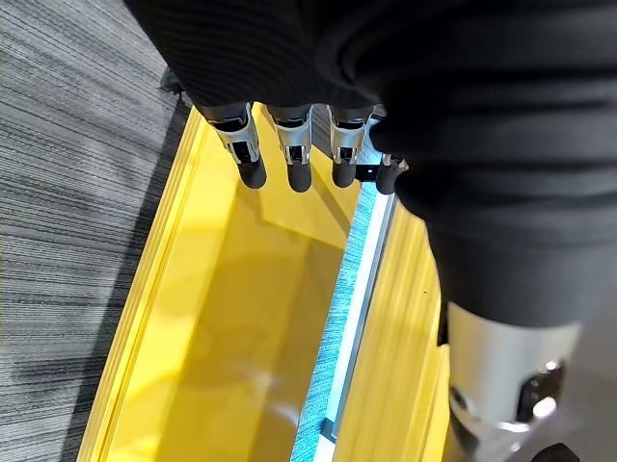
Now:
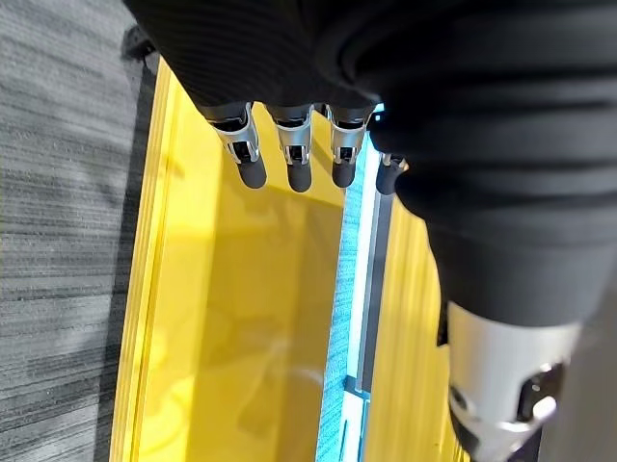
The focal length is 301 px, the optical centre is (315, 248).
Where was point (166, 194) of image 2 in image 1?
[177, 224]
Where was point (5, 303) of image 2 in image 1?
[5, 304]
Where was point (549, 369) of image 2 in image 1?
on the gripper
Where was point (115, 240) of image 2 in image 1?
[121, 254]
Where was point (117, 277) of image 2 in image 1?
[114, 291]
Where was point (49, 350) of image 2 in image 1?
[36, 354]
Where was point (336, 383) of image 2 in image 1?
[313, 425]
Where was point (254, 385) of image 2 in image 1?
[228, 419]
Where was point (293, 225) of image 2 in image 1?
[293, 263]
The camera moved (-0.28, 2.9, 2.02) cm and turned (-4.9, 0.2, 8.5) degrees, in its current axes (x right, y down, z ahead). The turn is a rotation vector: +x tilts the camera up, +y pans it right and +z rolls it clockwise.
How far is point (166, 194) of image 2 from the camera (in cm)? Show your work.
Match in image 1: (177, 224)
Lens distortion: small
With the camera's turn undone = (177, 224) rotated by (4.9, -0.2, -8.5) degrees = (171, 219)
Shift in y = 219 - 194 = 25 px
Pixels from centre = 219 - 248 = -29 px
Depth = (focal length * move down - pixels from centre * move ahead) / shift = (301 * 2.9 - (-29) * 2.02) / 25 = (872.9 - (-58.58)) / 25 = 931.48 / 25 = 37.3 cm
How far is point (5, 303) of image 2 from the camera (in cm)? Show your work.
Match in image 1: (5, 304)
Lens distortion: small
With the camera's turn undone = (5, 304) rotated by (4.9, -0.2, -8.5) degrees = (18, 322)
Shift in y = 322 - 303 = 19 px
Pixels from centre = 322 - 248 = 74 px
Depth = (focal length * move down - pixels from centre * move ahead) / shift = (301 * 2.9 - 74 * 2.02) / 19 = (872.9 - 149.48) / 19 = 723.42 / 19 = 38.1 cm
